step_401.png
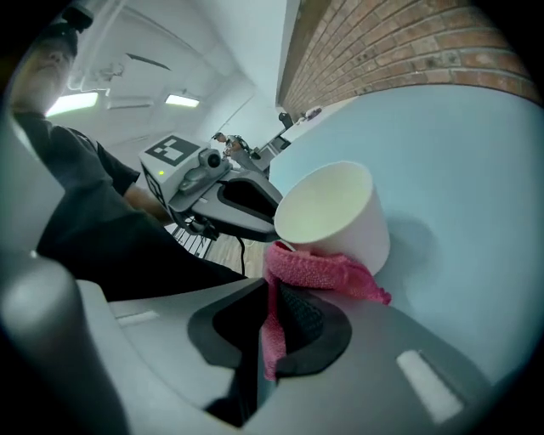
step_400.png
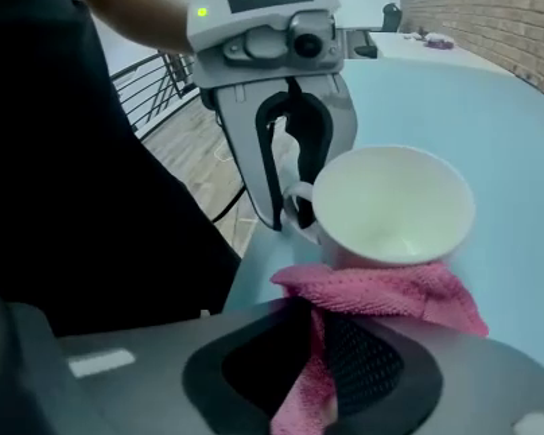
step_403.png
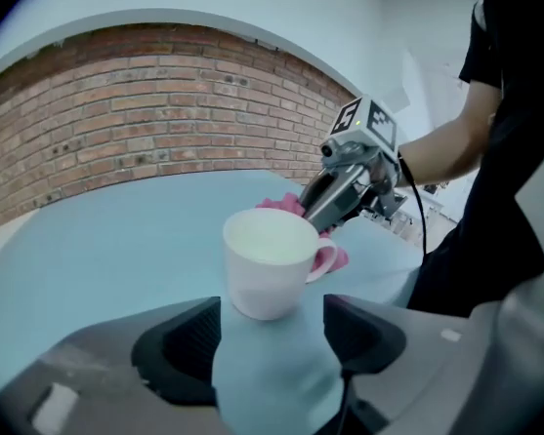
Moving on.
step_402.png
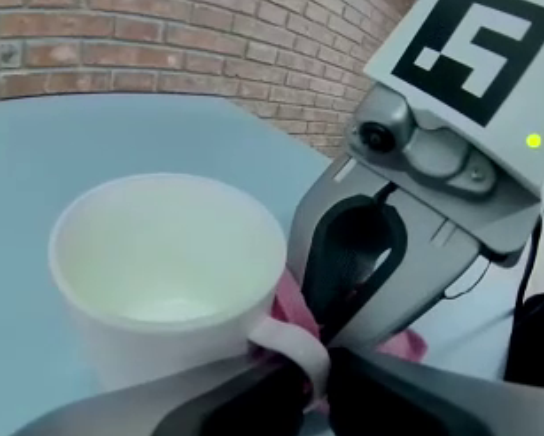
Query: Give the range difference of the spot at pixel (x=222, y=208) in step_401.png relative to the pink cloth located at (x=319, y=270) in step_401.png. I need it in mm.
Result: 38
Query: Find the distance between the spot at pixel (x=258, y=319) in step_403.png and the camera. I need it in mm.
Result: 133
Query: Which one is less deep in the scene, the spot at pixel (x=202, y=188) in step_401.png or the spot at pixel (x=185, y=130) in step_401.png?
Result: spot at pixel (x=202, y=188) in step_401.png
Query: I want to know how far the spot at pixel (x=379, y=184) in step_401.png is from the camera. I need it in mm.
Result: 154
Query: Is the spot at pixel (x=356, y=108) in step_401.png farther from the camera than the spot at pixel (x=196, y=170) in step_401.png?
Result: yes
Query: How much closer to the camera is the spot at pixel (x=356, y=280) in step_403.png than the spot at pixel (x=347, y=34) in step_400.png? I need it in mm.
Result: 2250
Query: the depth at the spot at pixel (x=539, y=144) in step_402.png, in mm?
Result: 56
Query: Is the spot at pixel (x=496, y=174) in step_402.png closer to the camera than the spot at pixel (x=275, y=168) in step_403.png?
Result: yes
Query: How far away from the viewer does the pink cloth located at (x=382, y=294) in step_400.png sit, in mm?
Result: 77
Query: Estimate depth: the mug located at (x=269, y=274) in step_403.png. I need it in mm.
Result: 101
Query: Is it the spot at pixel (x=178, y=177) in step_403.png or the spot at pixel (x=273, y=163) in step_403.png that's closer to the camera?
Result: spot at pixel (x=178, y=177) in step_403.png
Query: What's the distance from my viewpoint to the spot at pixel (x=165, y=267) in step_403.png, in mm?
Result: 172
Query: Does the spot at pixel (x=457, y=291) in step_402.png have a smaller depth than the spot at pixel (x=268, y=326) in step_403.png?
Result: no
